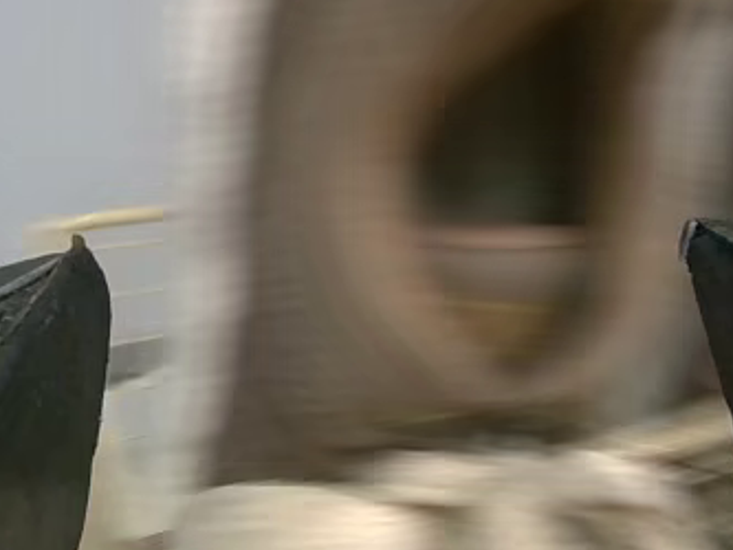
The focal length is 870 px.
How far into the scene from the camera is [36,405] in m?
0.074

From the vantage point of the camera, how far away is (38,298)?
0.079 meters

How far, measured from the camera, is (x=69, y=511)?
0.084 metres

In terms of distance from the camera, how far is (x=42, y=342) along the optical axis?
7.7cm
